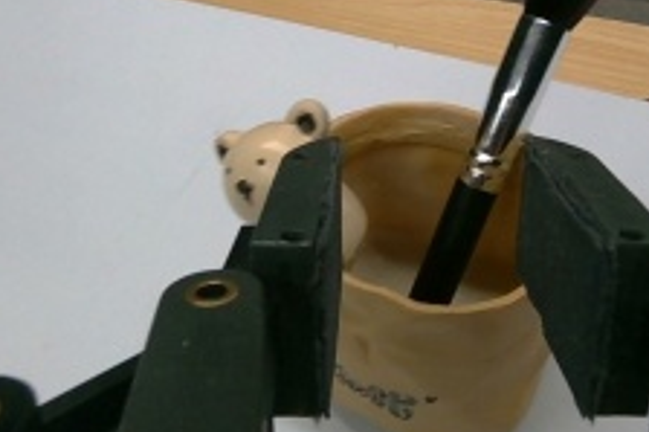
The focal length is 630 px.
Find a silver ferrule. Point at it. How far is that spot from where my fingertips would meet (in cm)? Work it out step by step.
Where the fingertips would meet: pixel (428, 187), depth ≈ 11.2 cm
Silver ferrule: pixel (531, 56), depth ≈ 15.5 cm
Forward = object depth − fingertip depth = 15.5 − 11.2 = 4.3 cm
Right of the fingertips ≈ 2.9 cm
Down from the fingertips ≈ -3.0 cm
Total distance = √(forward² + right² + down²) = √(4.3² + 2.9² + (-3.0)²) = 6.0 cm
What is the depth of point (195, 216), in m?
0.268
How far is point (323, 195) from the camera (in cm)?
8.6
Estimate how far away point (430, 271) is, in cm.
17.1
